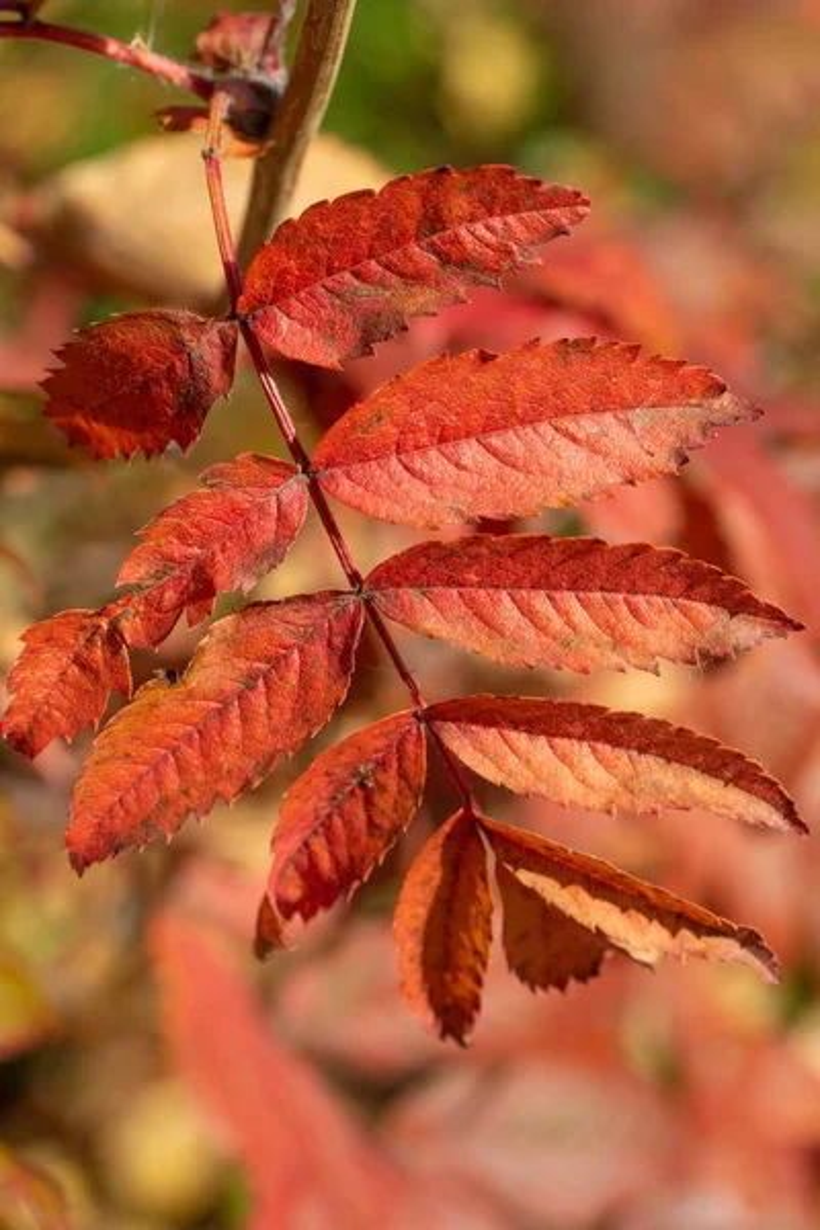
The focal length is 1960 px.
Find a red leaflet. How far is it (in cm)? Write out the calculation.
Pixel: (519, 433)
Endpoints: (318, 466), (749, 404)
Size in the image = √((749 - 318)² + (466 - 404)²) = 435 px
Physical size ≈ 4.5 cm
Distance from the camera = focal length · physical size / size in the image = 1960 · 4.5 / 435 = 20.3 cm
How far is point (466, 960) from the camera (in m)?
0.212
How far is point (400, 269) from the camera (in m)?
0.203
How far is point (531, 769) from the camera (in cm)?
20.6
